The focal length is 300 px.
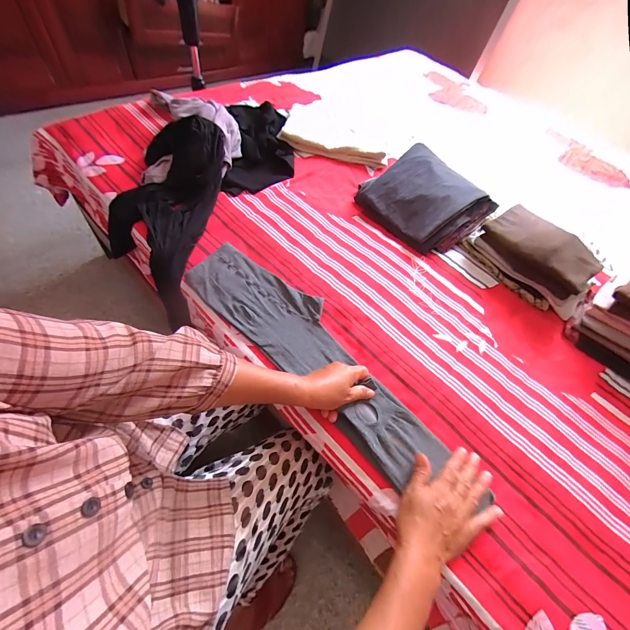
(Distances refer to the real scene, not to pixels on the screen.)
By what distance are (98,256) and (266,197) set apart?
829mm

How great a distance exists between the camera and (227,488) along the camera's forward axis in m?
0.438

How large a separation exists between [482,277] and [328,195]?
0.433 m

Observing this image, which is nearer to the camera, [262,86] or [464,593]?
[464,593]

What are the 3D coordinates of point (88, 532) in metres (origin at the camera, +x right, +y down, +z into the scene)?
(-0.162, 0.156, 0.216)

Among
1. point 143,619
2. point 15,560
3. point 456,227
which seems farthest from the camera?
point 456,227

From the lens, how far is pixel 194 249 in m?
0.633

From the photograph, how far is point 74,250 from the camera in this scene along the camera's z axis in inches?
45.68

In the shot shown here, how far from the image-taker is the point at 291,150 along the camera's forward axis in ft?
2.830

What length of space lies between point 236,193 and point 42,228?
1.064m

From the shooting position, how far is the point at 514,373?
0.569m

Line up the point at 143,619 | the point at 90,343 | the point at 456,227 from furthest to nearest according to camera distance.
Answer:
the point at 456,227
the point at 90,343
the point at 143,619

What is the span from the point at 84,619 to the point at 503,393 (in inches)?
23.39

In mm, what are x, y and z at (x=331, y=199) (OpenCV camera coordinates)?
(44, -302, 791)

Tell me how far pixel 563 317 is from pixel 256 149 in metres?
0.840

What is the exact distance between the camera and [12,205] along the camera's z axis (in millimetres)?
1357

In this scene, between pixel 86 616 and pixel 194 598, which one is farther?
pixel 194 598

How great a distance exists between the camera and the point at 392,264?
2.214 ft

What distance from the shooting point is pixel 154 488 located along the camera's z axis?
351mm

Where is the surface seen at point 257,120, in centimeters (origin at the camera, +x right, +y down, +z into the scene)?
(-17.0, -57.2, 88.9)

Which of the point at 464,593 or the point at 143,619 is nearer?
the point at 143,619

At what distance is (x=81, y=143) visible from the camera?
2.566 ft

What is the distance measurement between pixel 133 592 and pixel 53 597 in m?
0.054
